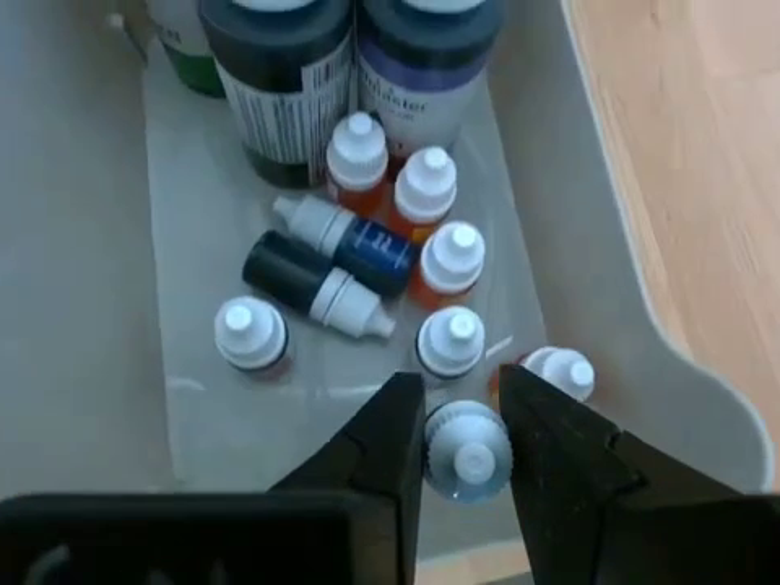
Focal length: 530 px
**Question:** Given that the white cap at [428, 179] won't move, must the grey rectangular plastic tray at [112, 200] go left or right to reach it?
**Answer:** right

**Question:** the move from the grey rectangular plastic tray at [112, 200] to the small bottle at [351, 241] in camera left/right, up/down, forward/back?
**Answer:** 6.6 cm right; 1.0 cm down; 1.1 cm forward

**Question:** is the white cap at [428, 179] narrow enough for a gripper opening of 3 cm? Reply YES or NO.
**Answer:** YES

